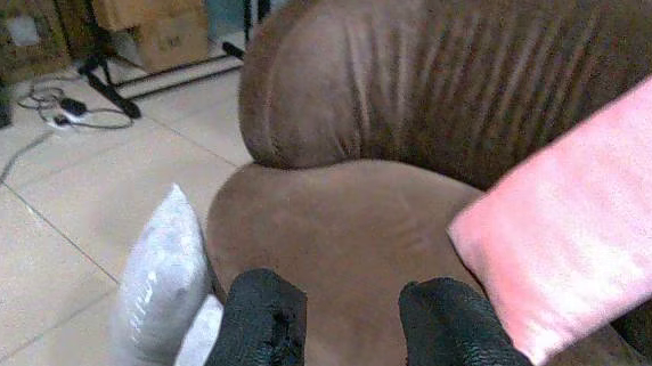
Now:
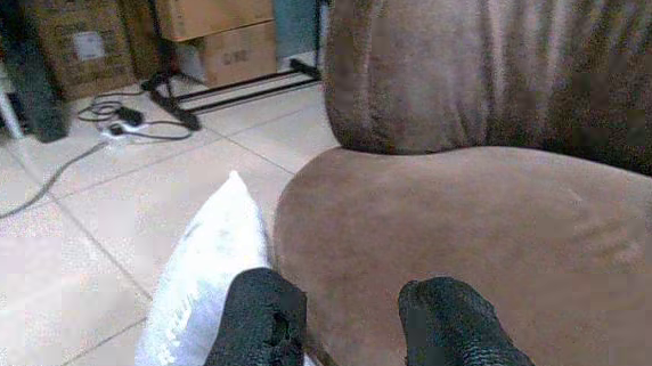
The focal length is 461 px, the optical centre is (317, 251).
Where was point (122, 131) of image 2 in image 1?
[67, 122]
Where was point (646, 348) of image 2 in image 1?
hidden
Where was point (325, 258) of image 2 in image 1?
[239, 253]
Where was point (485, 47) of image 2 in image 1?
[354, 94]
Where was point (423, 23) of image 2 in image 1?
[306, 81]
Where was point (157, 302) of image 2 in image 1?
[126, 284]
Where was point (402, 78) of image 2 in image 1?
[294, 119]
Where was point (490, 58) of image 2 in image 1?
[358, 102]
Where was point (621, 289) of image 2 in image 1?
[409, 269]
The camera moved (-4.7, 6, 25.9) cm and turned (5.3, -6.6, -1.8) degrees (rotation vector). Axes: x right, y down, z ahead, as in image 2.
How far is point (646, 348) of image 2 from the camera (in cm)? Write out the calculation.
In image 1: hidden, so can't triangulate
Depth by eye ~ 33.7 cm
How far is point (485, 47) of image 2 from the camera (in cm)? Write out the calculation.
In image 1: (354, 94)
Lens distortion: small
Corrected for the turn = (354, 94) rotated by (-5.3, 6.6, 1.8) degrees = (411, 140)
Disparity in y = 140 - 47 = 93 px
Pixels from centre = 140 - 251 = -111 px
Depth = (focal length * move down - pixels from centre * move ahead) / disparity = (461 * 6 - (-111) * 25.9) / 93 = (2766 - (-2874.9)) / 93 = 5640.9 / 93 = 60.7 cm
